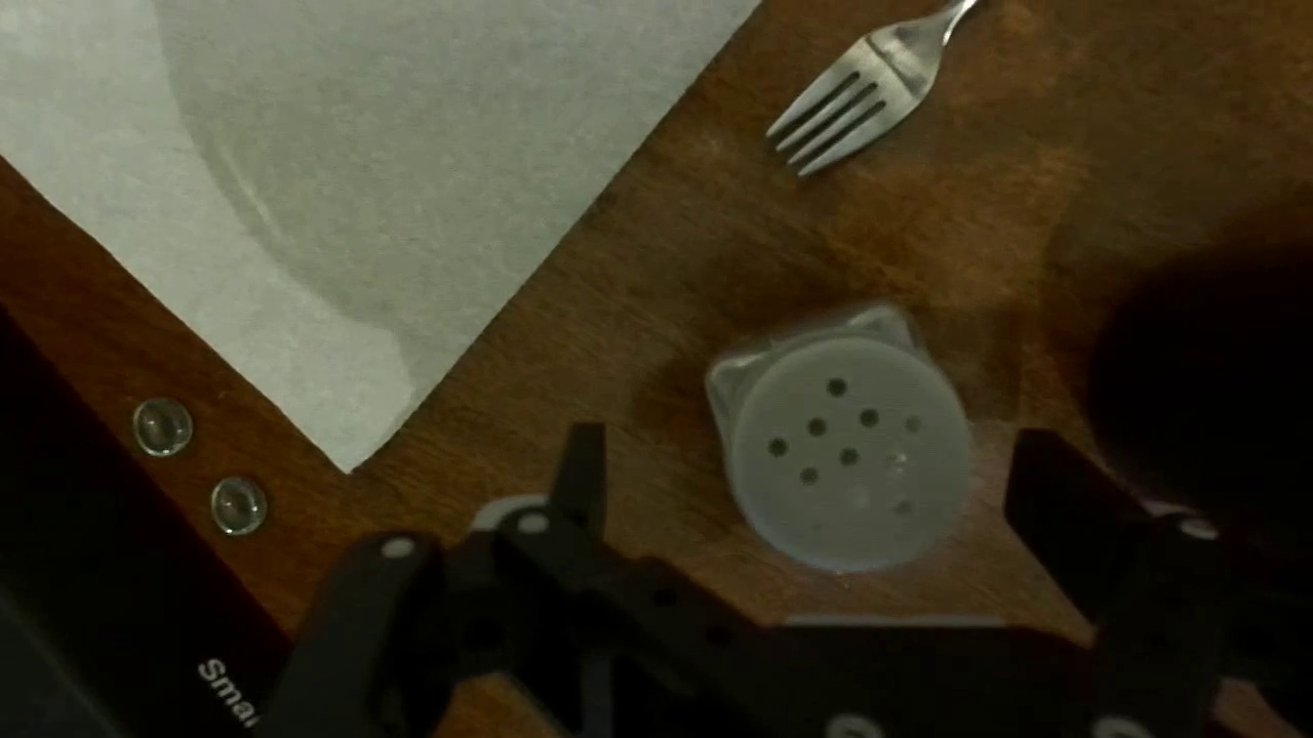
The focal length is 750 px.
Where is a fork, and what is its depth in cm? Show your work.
Position in the image: (887, 76)
Endpoints: (850, 47), (910, 114)
Apparent size = √((910 − 850)² + (114 − 47)²) = 90 px
Real size ≈ 2.5 cm
Distance = focal length × real size ÷ apparent size = 750 × 2.5 ÷ 90 = 20.8 cm
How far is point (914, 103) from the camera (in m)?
0.21
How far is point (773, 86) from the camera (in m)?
0.22
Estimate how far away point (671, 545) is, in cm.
23.2
